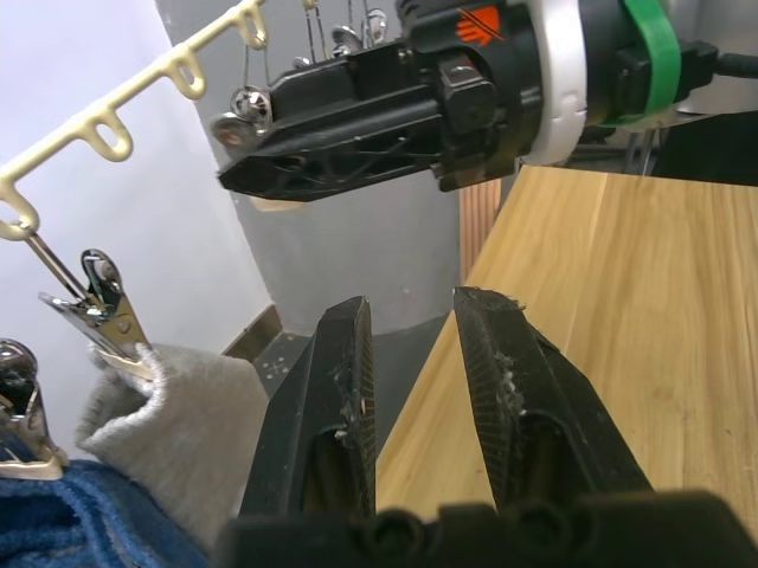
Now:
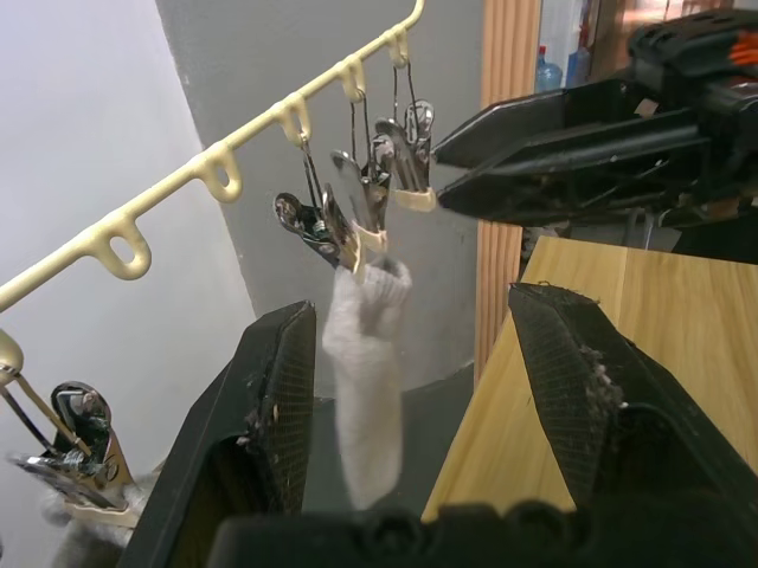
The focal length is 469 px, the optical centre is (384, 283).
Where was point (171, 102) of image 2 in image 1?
[155, 46]
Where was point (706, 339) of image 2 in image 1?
[673, 254]
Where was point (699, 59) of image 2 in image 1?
moved
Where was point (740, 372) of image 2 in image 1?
[702, 283]
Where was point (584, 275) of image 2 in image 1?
[563, 200]
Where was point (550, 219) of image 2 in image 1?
moved
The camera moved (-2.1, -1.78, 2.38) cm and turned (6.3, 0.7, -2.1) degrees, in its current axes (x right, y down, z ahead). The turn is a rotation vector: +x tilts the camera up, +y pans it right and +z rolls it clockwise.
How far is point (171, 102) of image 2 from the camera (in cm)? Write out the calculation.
In image 1: (155, 46)
Lens distortion: small
Without the rotation = (155, 46) rotated by (-6.3, -0.7, 2.1) degrees = (167, 99)
Shift in x = 167 − 171 = -4 px, too small to triangulate
Depth by eye ≈ 82.6 cm
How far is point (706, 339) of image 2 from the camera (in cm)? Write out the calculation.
In image 1: (673, 254)
Lens distortion: small
Without the rotation = (673, 254) rotated by (-6.3, -0.7, 2.1) degrees = (665, 316)
Shift in x = 665 − 706 = -41 px
Pixels from centre = 665 − 384 = 281 px
Depth = (focal length × move right − pixels from centre × move ahead) / shift = (469 × (-2.1) − 281 × 2.38) / (-41) = (-984.9 − 668.78) / (-41) = -1653.68 / (-41) = 40.3 cm
